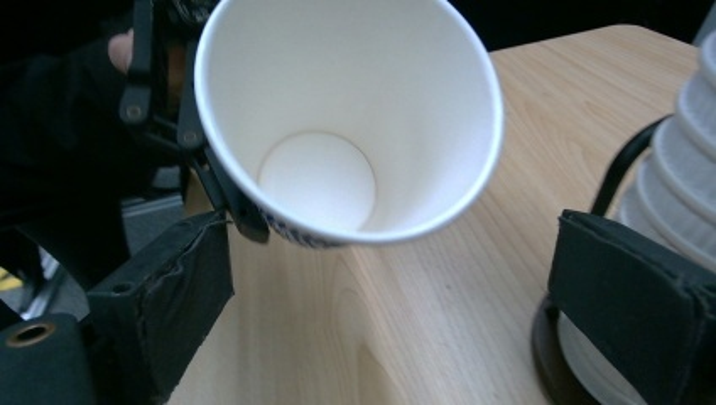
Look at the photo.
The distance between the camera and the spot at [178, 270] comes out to 71 millimetres.
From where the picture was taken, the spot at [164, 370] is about 68 millimetres away.
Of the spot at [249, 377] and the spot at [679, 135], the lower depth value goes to the spot at [679, 135].
